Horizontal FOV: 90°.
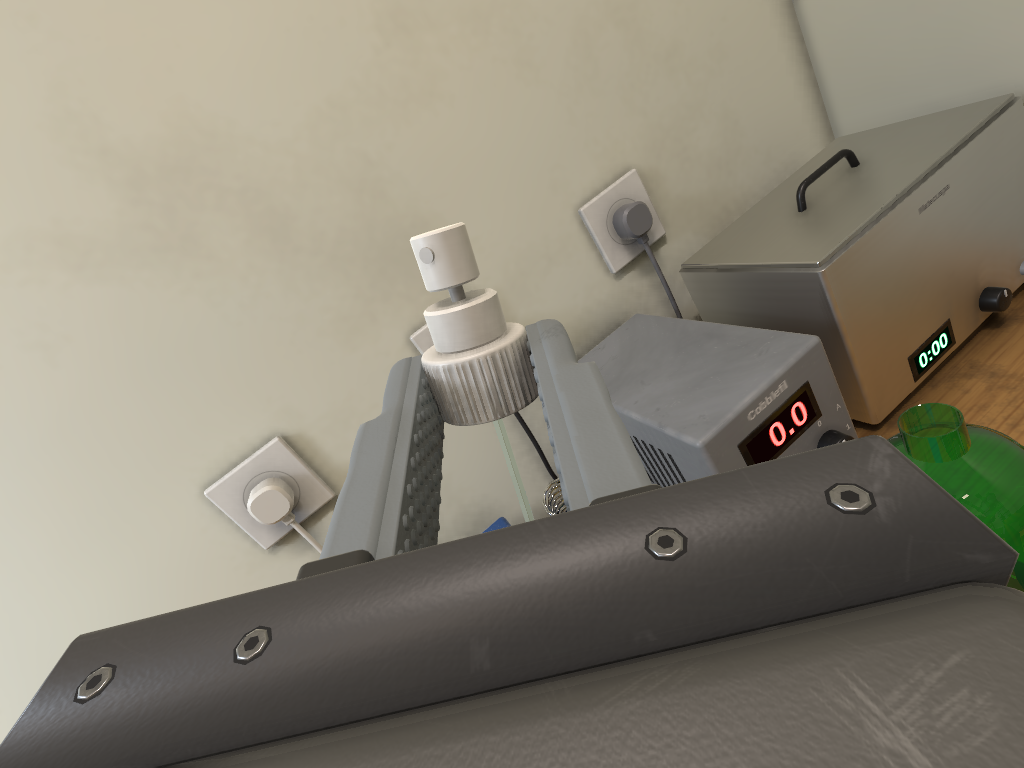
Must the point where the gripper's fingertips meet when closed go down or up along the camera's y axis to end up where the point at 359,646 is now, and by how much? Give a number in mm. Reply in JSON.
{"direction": "down", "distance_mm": 34}

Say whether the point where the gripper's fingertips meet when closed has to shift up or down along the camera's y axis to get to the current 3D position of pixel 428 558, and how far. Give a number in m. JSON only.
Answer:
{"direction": "down", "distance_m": 0.027}

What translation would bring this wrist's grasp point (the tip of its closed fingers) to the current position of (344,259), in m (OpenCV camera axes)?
(-0.150, -0.113, 0.333)

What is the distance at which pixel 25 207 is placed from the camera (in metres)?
0.396

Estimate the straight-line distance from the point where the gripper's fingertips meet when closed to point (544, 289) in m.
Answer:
0.428

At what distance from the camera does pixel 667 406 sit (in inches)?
16.26

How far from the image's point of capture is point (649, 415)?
41.7cm

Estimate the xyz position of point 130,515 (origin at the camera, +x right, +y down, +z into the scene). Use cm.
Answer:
(-34.6, 11.9, 46.4)

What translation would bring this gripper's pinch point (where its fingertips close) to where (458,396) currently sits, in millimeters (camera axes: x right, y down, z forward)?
(-6, 8, -18)

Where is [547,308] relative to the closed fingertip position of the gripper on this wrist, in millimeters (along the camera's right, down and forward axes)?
(48, -80, 419)

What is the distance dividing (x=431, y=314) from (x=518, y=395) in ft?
0.103

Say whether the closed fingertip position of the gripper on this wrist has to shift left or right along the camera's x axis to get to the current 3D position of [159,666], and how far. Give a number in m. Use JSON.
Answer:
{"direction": "left", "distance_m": 0.034}

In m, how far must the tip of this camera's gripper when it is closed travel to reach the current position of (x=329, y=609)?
0.096

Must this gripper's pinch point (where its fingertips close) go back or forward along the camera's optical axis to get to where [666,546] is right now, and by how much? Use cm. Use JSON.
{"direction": "back", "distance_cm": 9.5}

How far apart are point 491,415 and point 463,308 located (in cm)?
2.9

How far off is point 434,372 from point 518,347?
0.076ft

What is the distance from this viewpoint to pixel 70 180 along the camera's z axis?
40.2cm

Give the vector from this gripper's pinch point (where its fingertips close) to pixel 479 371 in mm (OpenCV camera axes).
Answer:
(0, 2, -22)

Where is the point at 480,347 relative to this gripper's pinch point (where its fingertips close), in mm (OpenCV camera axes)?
(0, -5, -18)

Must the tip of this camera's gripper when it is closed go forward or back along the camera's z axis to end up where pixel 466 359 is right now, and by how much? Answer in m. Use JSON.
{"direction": "back", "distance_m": 0.023}
